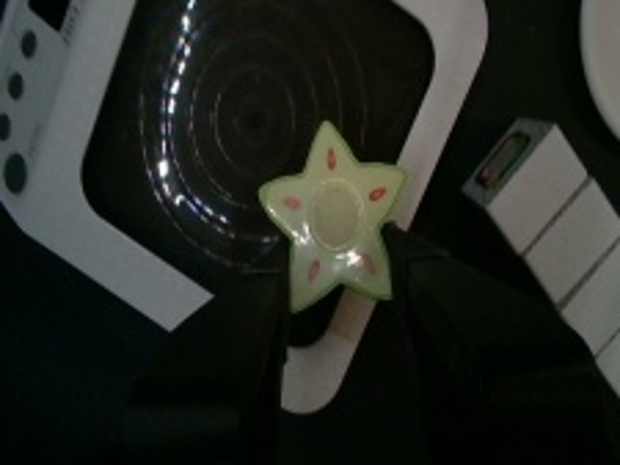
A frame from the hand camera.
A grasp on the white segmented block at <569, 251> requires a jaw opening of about 2.1 centimeters.
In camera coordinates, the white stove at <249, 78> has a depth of 20.0 centimeters.
